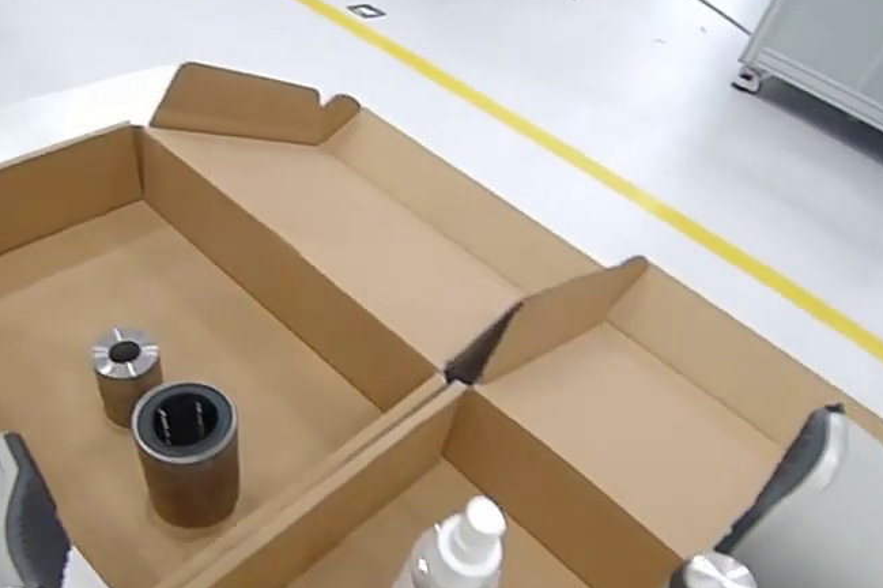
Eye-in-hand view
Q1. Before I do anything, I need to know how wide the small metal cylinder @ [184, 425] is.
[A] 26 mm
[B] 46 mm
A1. B

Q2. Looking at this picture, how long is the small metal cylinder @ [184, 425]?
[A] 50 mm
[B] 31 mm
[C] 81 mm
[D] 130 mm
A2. C

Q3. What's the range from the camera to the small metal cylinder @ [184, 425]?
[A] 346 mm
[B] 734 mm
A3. A

